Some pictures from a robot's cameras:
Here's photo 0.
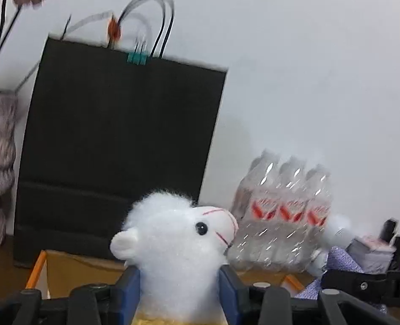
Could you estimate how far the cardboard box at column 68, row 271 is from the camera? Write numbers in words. Thirty-four centimetres
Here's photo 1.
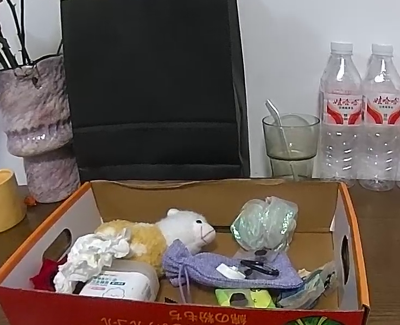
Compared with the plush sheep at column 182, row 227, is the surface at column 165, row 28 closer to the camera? No
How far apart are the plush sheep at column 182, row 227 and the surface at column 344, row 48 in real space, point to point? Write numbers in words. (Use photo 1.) Thirty-five centimetres
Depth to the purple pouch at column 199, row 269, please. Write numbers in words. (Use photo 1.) Thirty-seven centimetres
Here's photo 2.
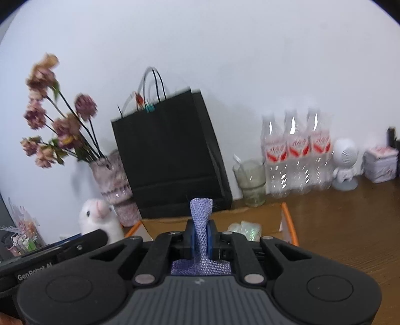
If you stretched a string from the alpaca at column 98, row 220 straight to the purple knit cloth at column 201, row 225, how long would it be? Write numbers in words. Thirteen centimetres
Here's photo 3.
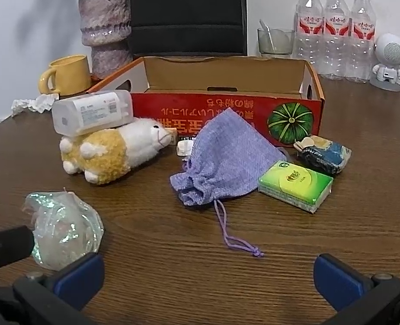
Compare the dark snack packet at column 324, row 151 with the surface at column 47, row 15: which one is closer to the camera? The dark snack packet at column 324, row 151
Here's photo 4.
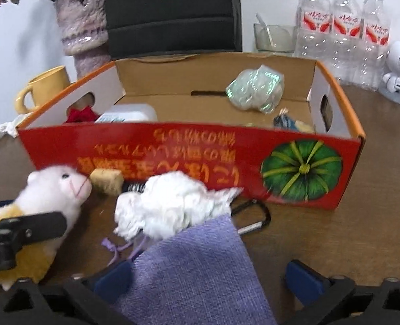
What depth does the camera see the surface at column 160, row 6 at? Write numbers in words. Forty centimetres
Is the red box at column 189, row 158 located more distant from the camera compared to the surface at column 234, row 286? Yes
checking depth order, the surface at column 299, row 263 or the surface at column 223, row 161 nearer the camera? The surface at column 299, row 263
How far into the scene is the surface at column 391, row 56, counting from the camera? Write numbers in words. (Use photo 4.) Thirty-seven centimetres
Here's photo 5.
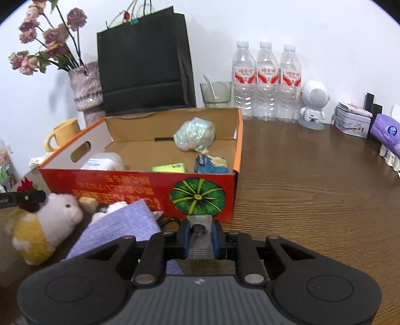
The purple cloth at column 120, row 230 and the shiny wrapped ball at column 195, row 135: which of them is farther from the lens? The shiny wrapped ball
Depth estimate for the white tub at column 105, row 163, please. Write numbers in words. Twenty-seven centimetres
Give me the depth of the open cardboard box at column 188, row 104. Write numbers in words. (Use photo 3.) Forty-two centimetres
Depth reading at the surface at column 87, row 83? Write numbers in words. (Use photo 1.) Fifty-seven centimetres
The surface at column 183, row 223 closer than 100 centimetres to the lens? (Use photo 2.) Yes
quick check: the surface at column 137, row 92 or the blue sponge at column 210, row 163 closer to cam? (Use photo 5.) The blue sponge at column 210, row 163
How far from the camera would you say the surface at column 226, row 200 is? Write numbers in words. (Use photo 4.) Eighteen centimetres
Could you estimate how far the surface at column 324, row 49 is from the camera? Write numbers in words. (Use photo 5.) Thirty-five centimetres
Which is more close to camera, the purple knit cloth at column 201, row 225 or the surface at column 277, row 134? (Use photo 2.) The purple knit cloth at column 201, row 225
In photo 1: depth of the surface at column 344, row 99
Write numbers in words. Fifty-six centimetres
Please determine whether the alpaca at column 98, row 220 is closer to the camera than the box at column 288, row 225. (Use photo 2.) Yes
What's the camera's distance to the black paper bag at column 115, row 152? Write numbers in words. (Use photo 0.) Forty-one centimetres
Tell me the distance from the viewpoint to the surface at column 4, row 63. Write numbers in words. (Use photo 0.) Forty-four centimetres
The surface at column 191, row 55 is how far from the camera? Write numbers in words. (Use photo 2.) Forty-three centimetres
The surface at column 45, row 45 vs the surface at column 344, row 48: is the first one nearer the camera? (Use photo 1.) No
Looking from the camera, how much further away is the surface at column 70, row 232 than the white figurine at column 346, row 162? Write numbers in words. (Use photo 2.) Fifty-five centimetres
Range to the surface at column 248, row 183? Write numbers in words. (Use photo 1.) Forty-eight centimetres
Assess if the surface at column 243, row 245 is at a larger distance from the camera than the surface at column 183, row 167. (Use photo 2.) No
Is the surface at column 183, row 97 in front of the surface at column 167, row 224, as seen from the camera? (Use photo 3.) No
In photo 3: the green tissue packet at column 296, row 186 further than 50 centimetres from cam No
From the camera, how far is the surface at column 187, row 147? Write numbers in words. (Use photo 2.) Forty-two centimetres
